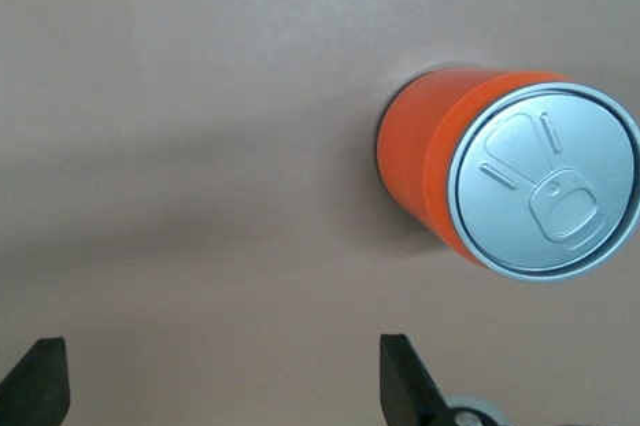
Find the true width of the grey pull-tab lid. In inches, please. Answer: approx. 6.4 in
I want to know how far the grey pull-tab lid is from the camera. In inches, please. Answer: approx. 16.6 in
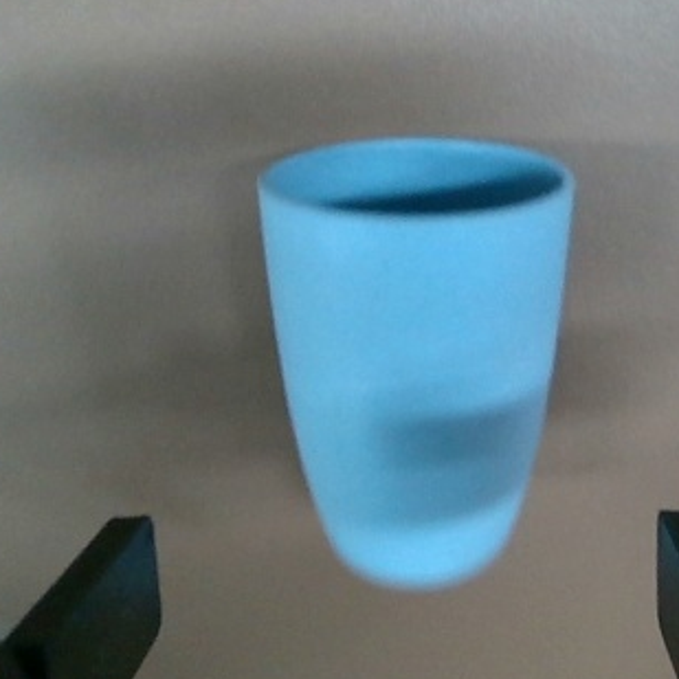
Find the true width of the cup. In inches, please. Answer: approx. 2.7 in
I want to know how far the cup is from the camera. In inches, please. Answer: approx. 7.3 in
